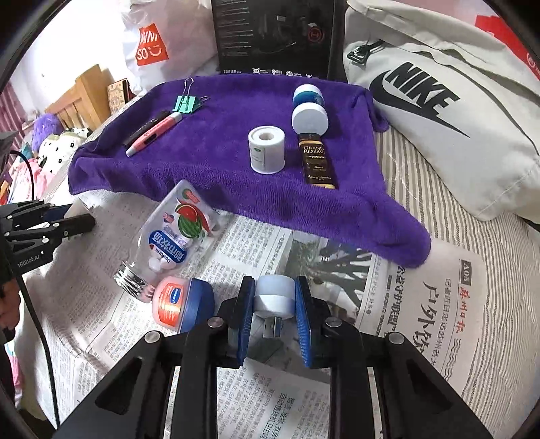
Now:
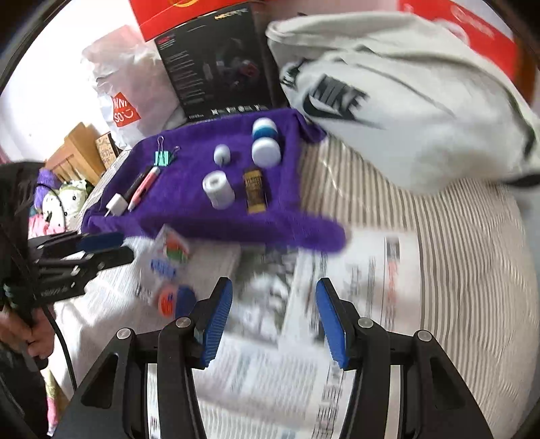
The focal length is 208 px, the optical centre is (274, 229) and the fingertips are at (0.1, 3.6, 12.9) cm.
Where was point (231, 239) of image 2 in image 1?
[279, 220]
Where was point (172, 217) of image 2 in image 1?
[193, 173]
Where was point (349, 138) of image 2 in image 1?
[421, 136]
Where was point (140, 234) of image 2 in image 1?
[139, 190]
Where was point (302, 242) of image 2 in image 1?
[380, 245]
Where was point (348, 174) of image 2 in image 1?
[416, 175]
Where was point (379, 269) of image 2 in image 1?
[453, 293]
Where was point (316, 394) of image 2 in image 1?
out of view
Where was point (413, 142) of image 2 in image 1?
[495, 161]
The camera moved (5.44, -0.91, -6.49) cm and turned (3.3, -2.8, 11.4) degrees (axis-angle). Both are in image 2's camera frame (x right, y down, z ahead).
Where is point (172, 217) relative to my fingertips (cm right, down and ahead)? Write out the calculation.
In image 1: (193, 173)
Lens distortion: too large to triangulate
Depth ~ 19.7 cm
Right of the camera ~ -10.6 cm
Down from the camera ~ -1.3 cm
From the fingertips = (right, down, depth) - fingertips = (-10.6, -1.3, 19.7) - (0.1, 3.6, 12.9) = (-10.7, -4.9, 6.8) cm
Would the fingertips close on that exact spot? no
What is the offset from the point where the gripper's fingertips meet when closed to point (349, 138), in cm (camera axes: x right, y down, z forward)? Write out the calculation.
In image 1: (421, 136)
Lens distortion: too large to triangulate
Depth ~ 23.6 cm
Right of the camera ~ 9.6 cm
Down from the camera ~ -11.6 cm
From the fingertips = (right, down, depth) - fingertips = (9.6, -11.6, 23.6) - (0.1, 3.6, 12.9) = (9.5, -15.2, 10.7) cm
Would the fingertips close on that exact spot? no
